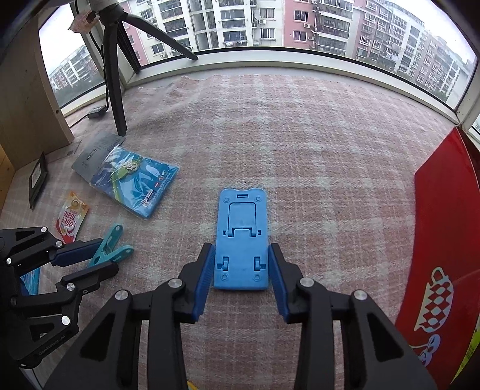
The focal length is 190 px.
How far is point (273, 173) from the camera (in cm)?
15.5
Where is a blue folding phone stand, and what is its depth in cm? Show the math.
Pixel: (242, 236)
Edges: (216, 239), (267, 239)
Size in the image = 267 - 216 = 51 px
True size ~ 3.5 cm
Distance from the camera = focal length * true size / size in the image = 190 * 3.5 / 51 = 13.0 cm
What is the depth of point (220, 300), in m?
0.115
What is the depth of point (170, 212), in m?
0.147
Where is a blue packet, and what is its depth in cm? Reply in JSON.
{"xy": [137, 180], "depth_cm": 15.8}
